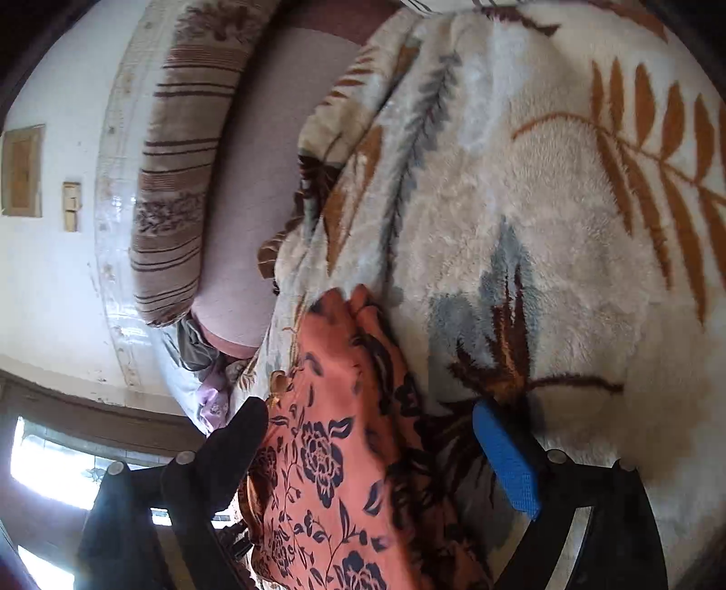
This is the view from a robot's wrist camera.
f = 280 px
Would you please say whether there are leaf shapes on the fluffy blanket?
Yes, there are.
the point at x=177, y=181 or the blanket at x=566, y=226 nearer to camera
Should be the blanket.
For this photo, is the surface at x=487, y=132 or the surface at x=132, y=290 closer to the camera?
The nearer one is the surface at x=487, y=132.
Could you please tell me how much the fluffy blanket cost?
Sorry, the photo can't show its price.
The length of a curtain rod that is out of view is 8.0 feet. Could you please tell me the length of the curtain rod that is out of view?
8.0 feet
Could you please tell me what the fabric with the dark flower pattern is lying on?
A fluffy, leaf-patterned blanket
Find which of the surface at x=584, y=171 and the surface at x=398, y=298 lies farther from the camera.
The surface at x=398, y=298, I'd say.
